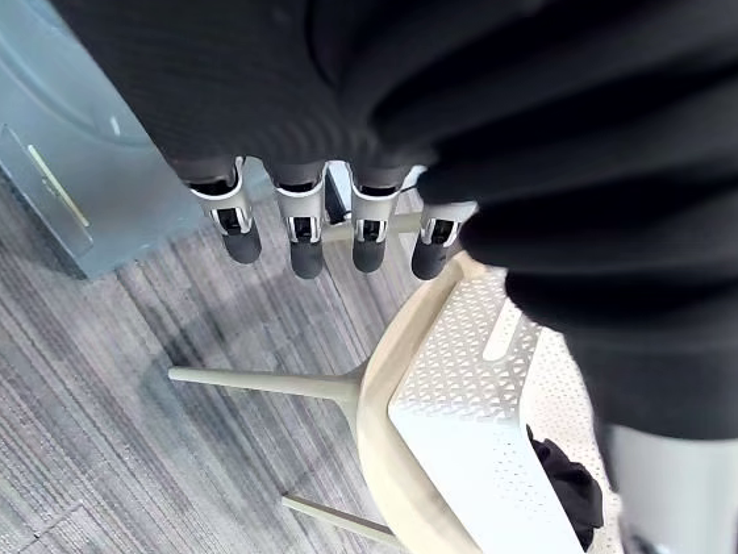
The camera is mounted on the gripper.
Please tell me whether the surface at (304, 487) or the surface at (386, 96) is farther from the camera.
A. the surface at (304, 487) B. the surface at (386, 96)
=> A
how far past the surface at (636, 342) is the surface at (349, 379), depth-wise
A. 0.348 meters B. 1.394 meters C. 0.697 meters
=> A
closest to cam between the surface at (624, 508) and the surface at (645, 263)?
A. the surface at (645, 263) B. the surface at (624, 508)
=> A
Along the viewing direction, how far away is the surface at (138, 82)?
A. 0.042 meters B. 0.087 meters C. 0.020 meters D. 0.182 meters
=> B
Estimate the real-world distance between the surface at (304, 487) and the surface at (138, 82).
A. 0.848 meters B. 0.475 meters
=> A
